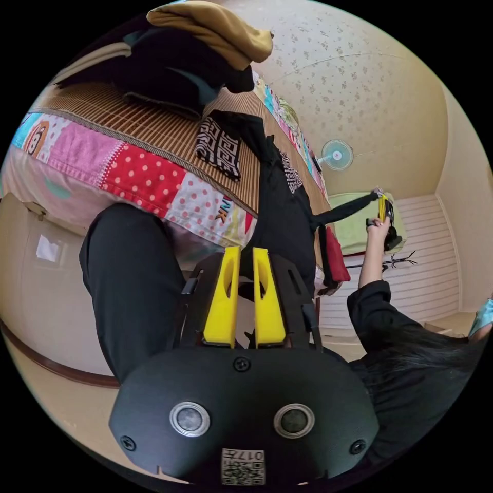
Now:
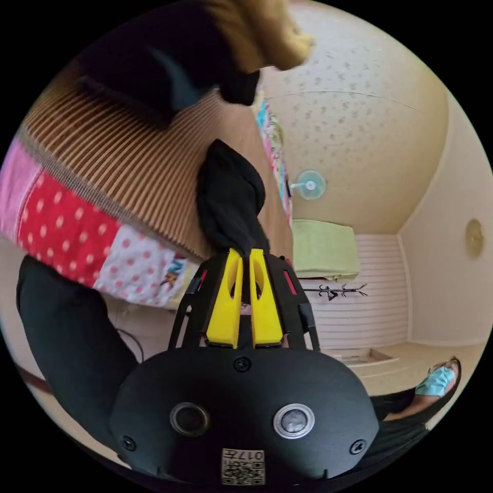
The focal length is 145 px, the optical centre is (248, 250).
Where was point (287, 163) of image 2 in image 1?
[308, 139]
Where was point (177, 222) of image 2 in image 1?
[223, 175]
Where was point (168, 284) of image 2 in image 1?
[220, 220]
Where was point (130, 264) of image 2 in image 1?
[193, 197]
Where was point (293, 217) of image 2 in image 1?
[328, 192]
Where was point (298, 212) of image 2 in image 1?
[333, 186]
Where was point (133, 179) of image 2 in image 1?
[189, 148]
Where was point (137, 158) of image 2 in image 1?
[187, 137]
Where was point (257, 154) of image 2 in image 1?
[274, 133]
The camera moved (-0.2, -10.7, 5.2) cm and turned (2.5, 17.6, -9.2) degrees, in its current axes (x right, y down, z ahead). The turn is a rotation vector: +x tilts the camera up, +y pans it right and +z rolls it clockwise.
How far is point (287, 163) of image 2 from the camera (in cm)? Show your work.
Same point in image 1: (308, 139)
Lens distortion: too large to triangulate
Depth ≈ 147.6 cm
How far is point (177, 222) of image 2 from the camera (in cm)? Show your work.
Same point in image 1: (223, 175)
Lens distortion: too large to triangulate
Depth ≈ 18.5 cm
